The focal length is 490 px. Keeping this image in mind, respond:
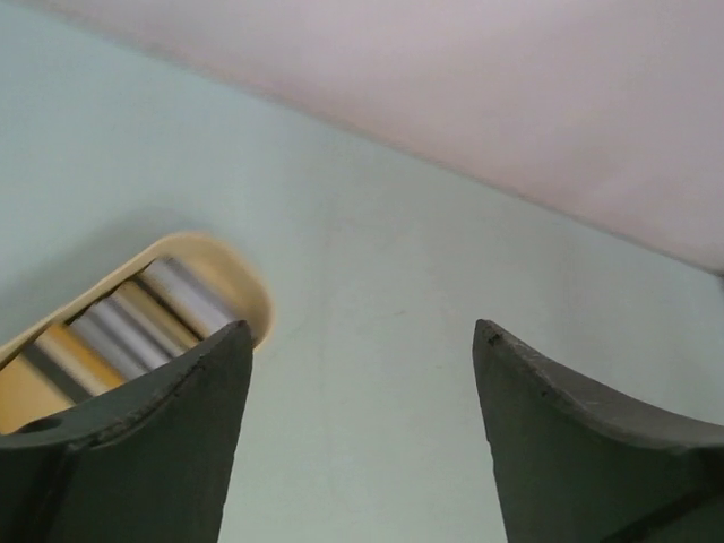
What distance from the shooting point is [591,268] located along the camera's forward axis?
61.1cm

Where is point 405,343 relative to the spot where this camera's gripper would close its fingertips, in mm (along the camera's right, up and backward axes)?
(40, -47, -291)

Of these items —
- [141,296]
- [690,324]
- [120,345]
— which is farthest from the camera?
[690,324]

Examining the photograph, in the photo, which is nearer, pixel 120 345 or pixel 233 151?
pixel 120 345

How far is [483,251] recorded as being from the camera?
537 millimetres

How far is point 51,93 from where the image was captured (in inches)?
15.23

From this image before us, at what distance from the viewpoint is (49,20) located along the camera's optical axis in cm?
41.1

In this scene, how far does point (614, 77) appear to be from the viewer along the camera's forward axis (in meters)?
0.455

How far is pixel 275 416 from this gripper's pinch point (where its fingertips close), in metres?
0.239

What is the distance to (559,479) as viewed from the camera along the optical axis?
8.3 cm

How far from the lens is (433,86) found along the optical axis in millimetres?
473

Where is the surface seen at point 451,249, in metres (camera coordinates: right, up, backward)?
(0.096, 0.023, -0.516)

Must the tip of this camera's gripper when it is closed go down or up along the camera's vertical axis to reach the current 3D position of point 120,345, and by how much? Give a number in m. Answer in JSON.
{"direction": "down", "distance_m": 0.029}

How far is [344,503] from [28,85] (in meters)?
0.405

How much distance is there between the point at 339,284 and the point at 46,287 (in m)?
0.221

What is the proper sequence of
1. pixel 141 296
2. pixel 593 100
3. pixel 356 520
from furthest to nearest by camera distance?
pixel 593 100, pixel 356 520, pixel 141 296

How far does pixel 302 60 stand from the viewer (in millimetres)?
451

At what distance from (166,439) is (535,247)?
1.813ft

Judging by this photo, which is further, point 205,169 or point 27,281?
point 205,169

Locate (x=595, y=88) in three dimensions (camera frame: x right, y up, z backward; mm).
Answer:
(226, 177, -466)

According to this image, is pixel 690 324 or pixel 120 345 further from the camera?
pixel 690 324

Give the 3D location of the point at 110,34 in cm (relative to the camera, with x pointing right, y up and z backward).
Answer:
(-22.4, 21.1, -43.2)

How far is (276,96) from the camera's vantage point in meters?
0.490

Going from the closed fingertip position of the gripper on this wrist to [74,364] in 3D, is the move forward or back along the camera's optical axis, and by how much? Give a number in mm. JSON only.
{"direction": "forward", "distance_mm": 130}

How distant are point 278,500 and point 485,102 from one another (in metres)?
0.406

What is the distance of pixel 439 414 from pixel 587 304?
0.268 m

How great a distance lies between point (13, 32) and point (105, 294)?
0.248 m
